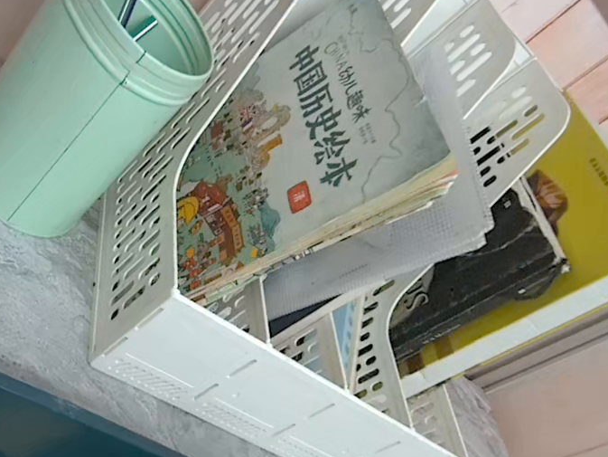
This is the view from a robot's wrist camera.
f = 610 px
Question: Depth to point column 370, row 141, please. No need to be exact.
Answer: That's 0.40 meters.

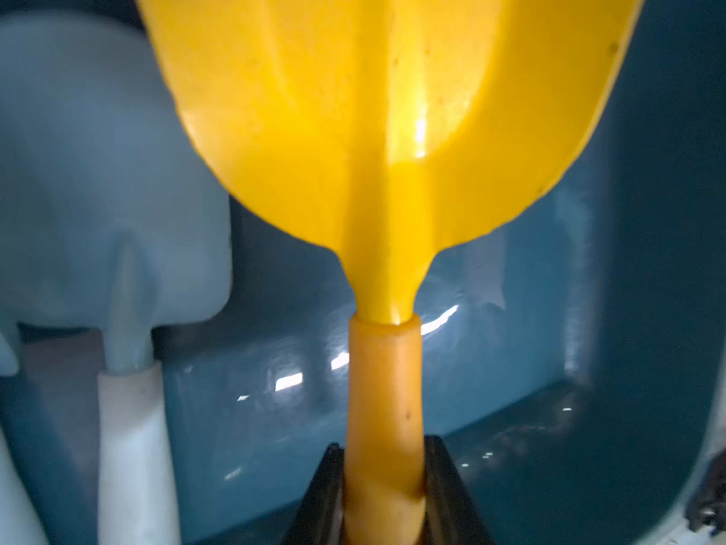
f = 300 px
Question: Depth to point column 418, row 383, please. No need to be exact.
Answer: That's 0.07 meters.

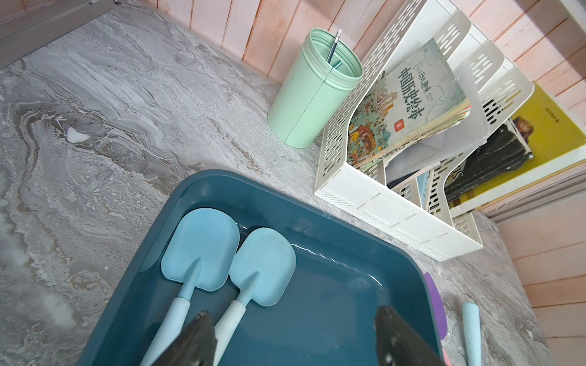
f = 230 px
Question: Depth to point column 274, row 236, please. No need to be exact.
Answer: That's 0.30 meters.

